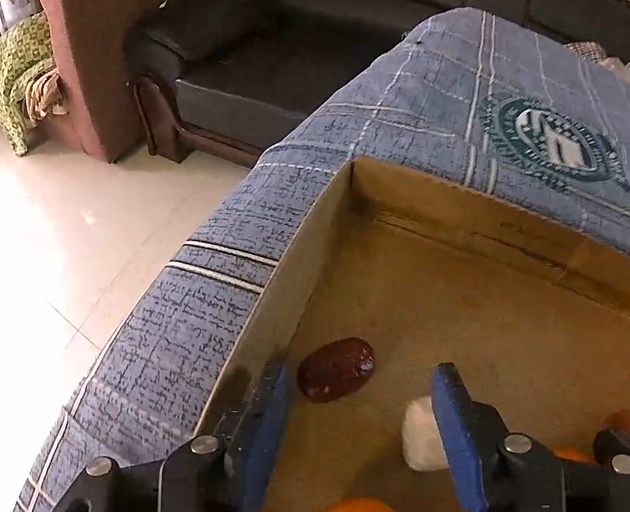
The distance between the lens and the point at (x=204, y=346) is 15 cm.
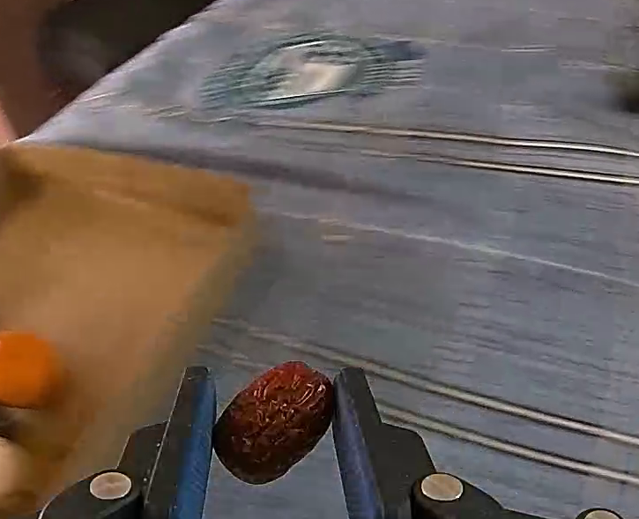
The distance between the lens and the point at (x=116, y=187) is 29 cm.
